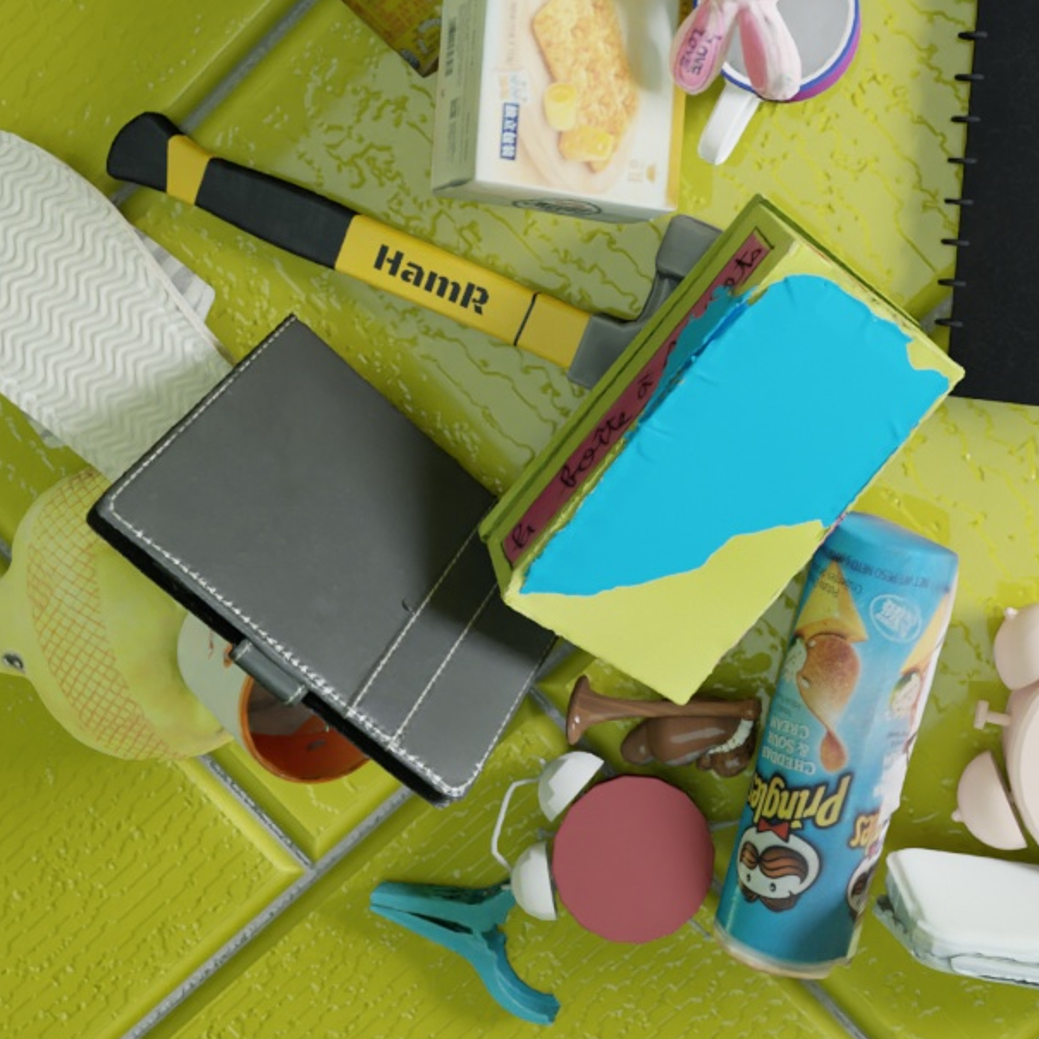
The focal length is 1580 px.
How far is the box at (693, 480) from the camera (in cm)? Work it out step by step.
Edge pixels: (860, 278), (561, 638)
Actual size parallel to the image plane ≈ 22.6 cm
Size in the image = √((860 - 561)² + (638 - 278)²) = 468 px
Depth = focal length × actual size / size in the image = 1580 × 22.6 / 468 = 76.3 cm
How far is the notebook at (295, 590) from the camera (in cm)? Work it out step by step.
Edge pixels: (186, 416), (510, 722)
Actual size parallel to the image plane ≈ 21.2 cm
Size in the image = √((510 - 186)² + (722 - 416)²) = 446 px
Depth = focal length × actual size / size in the image = 1580 × 21.2 / 446 = 75.1 cm
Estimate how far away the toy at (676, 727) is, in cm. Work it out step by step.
Edge pixels: (565, 715), (751, 738)
Actual size parallel to the image plane ≈ 9.8 cm
Size in the image = √((751 - 565)² + (738 - 715)²) = 187 px
Depth = focal length × actual size / size in the image = 1580 × 9.8 / 187 = 82.8 cm
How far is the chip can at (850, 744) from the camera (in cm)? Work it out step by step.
Edge pixels: (895, 523), (768, 972)
Actual size parallel to the image plane ≈ 23.6 cm
Size in the image = √((895 - 768)² + (972 - 523)²) = 467 px
Depth = focal length × actual size / size in the image = 1580 × 23.6 / 467 = 79.8 cm
